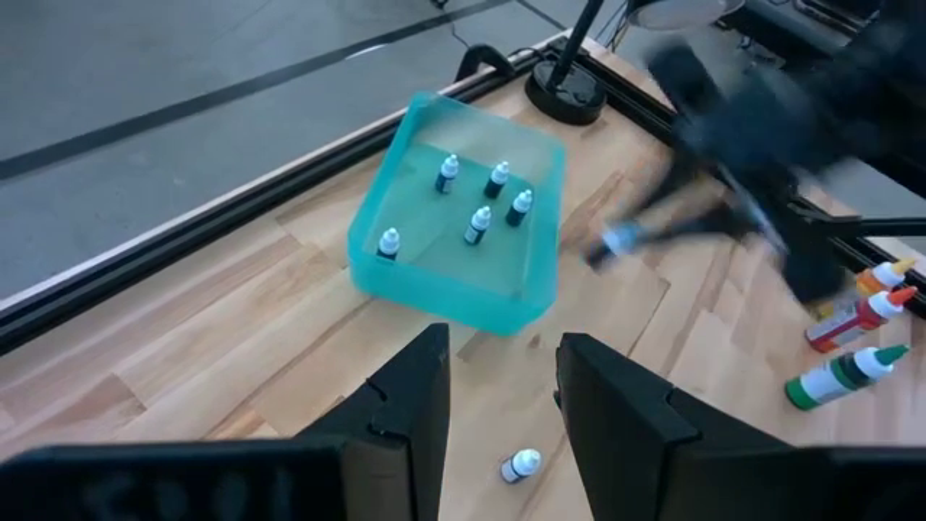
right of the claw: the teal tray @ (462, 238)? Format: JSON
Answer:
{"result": false}
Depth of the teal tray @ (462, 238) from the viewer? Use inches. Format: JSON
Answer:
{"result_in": 18.1}
